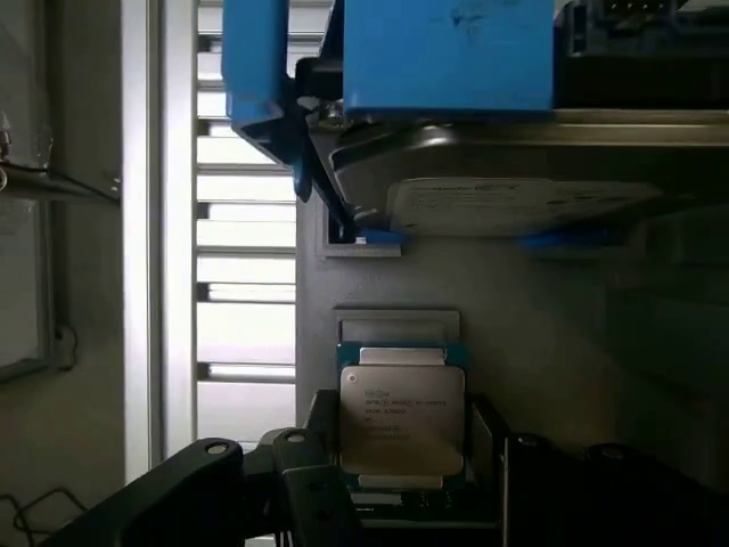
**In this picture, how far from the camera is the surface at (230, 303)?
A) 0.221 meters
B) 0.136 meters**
A) 0.221 meters

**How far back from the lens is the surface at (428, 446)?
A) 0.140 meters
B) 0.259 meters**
A) 0.140 meters

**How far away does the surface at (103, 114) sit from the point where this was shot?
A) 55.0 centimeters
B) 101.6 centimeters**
B) 101.6 centimeters

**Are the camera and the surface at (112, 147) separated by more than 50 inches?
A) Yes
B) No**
B) No

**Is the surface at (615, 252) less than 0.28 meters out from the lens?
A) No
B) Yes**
B) Yes

